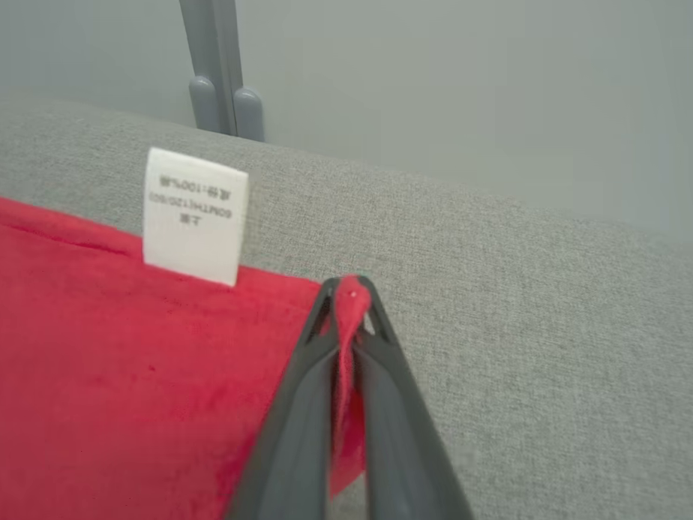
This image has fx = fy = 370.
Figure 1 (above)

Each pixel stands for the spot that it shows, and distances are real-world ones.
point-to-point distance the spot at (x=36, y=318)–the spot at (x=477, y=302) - 19.2 cm
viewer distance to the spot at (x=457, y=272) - 20.2 cm
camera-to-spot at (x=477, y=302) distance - 19.2 cm
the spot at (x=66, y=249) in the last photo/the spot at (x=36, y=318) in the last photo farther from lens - The spot at (x=66, y=249) in the last photo
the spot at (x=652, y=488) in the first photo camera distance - 15.0 cm
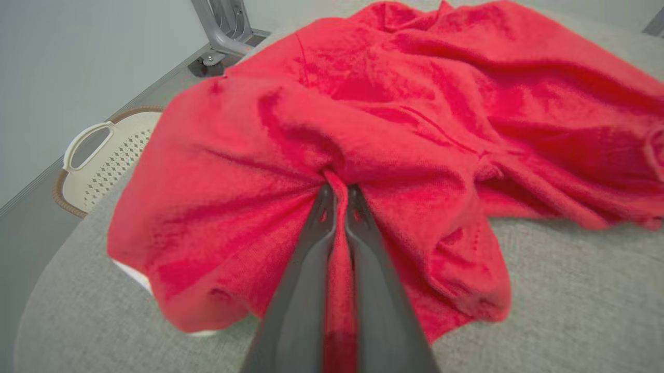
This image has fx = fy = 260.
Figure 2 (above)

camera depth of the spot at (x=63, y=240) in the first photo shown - 15.9 cm
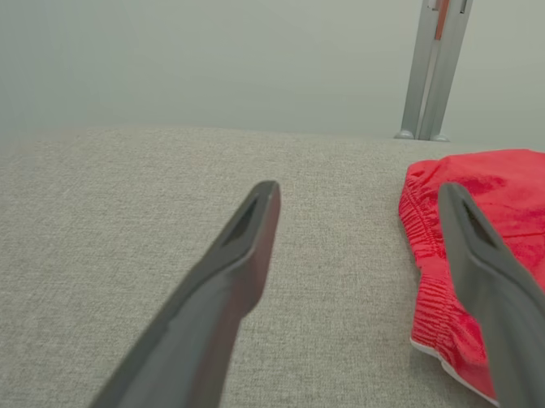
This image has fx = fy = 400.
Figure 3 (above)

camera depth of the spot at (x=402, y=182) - 34.8 cm
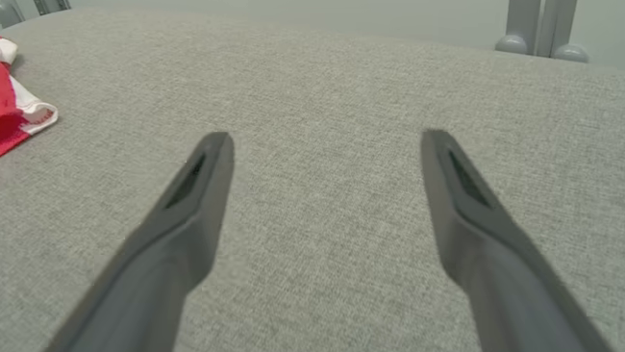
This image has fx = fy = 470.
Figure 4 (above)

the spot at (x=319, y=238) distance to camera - 20.0 cm
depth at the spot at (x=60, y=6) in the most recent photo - 105.1 cm
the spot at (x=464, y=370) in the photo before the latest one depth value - 17.4 cm
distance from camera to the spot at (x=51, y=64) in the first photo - 53.5 cm
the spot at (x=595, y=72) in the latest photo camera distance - 29.4 cm
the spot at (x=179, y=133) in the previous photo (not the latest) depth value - 45.3 cm
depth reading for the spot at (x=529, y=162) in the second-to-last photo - 30.9 cm
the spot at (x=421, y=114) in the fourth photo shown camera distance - 26.0 cm
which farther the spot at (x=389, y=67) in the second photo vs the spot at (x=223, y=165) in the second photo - The spot at (x=389, y=67) in the second photo
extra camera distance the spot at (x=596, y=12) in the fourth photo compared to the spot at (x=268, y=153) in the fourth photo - 27.7 cm
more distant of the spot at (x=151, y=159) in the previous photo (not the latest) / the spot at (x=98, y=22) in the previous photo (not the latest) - The spot at (x=98, y=22) in the previous photo (not the latest)
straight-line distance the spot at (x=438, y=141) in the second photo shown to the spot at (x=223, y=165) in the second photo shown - 9.4 cm
